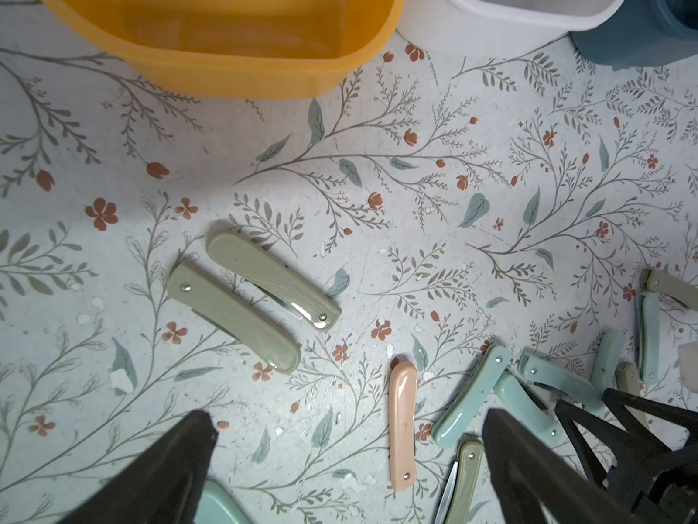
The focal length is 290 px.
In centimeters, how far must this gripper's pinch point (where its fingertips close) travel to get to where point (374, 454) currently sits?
17.7

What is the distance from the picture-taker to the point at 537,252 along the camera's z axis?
0.263 meters

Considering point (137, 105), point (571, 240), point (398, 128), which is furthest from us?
point (571, 240)

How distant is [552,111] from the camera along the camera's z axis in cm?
24.9

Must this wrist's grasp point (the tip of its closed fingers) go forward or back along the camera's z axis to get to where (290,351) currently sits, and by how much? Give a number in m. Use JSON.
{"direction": "forward", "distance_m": 0.110}

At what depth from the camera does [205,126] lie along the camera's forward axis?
187mm

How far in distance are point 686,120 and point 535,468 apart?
41.1cm

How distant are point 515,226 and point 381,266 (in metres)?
0.130

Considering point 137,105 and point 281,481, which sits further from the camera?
point 281,481

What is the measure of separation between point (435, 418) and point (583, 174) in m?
0.248

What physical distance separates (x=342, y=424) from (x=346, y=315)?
0.081 m

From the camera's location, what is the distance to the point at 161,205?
18.6 cm

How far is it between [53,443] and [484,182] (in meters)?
0.343

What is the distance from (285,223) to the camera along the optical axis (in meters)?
0.205

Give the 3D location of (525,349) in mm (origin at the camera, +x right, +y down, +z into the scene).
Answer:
(168, 77, 275)

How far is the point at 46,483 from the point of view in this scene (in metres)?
0.185

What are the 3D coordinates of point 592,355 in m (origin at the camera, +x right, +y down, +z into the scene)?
(0.253, 0.091, 0.298)

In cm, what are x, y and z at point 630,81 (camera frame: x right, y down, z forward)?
(26.2, -15.7, 26.6)

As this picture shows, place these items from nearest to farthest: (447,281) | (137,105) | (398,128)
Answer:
(137,105) → (398,128) → (447,281)

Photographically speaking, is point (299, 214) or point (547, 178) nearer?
point (299, 214)

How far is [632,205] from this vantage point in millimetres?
283

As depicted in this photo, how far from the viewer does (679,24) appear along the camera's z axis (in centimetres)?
19.3

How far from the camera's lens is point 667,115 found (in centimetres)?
28.1

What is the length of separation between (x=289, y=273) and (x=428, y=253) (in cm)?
11.0

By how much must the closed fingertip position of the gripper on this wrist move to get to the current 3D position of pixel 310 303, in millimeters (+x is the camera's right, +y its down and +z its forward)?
(-29, -22, 113)

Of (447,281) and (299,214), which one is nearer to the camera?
(299,214)

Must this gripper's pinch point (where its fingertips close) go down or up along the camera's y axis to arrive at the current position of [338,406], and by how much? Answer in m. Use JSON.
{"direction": "down", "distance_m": 0.055}
